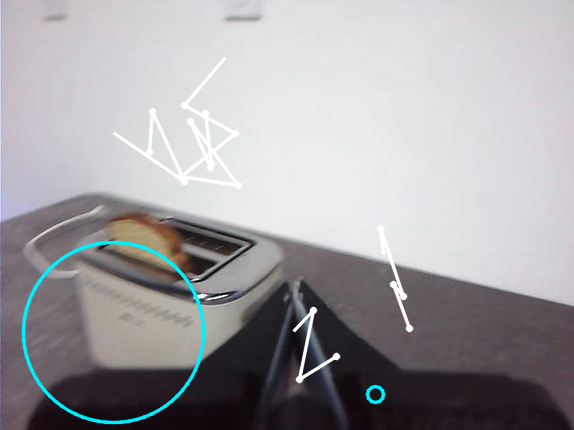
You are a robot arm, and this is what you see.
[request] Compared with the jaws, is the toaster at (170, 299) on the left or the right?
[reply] left
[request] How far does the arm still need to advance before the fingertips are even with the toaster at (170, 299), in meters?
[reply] 0.254
